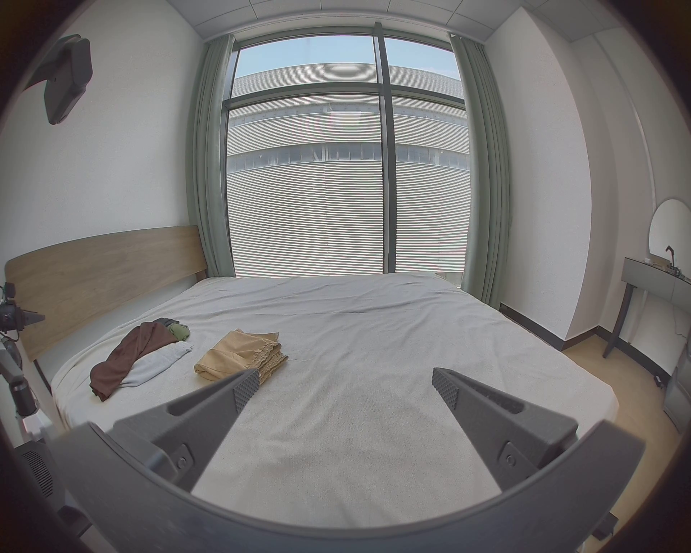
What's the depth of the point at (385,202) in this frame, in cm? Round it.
144 cm
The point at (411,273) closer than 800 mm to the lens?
no
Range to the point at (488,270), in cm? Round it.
137 cm
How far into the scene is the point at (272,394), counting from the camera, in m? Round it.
0.40 m
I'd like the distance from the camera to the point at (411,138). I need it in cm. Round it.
126 cm
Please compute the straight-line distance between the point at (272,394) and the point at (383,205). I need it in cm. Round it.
149 cm
